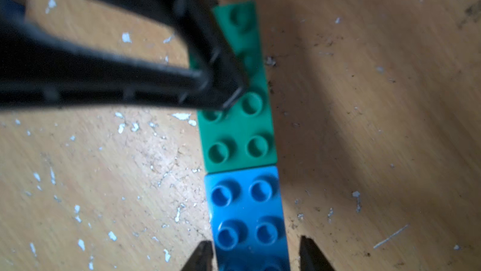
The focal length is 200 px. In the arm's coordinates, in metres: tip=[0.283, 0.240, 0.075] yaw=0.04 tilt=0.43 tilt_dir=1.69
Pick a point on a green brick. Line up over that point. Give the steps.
Green brick: at (238, 140)
Going straight down, the gripper lands at: (251, 251)
Gap right in the picture: about -0.006 m
Gap up in the picture: about 0.049 m
Picture right, in the arm's axes = (cos(yaw), sin(yaw)) = (cos(0.04), sin(0.04)) = (0.999, 0.040)
Picture up, in the arm's axes = (-sin(yaw), cos(yaw)) = (-0.040, 0.999)
Move = gap right * picture right + gap up * picture up = -0.006 * (0.999, 0.040) + 0.049 * (-0.040, 0.999) = (-0.008, 0.049) m
New position = tip + move = (0.283, 0.240) + (-0.008, 0.049) = (0.275, 0.289) m
Length of the move = sqrt((-0.008)^2 + 0.049^2) = 0.050 m
Lined up before moving (within 0.02 m)? 0.050 >= 0.02, so no
